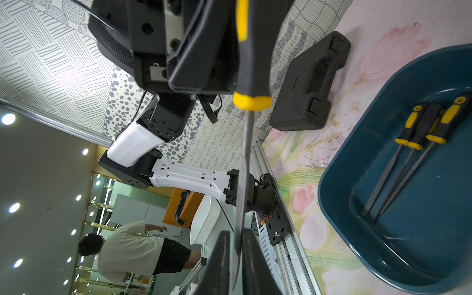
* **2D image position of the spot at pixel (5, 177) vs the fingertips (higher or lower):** Higher
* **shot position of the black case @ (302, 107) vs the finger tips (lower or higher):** Higher
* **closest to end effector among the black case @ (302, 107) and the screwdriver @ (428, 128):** The screwdriver
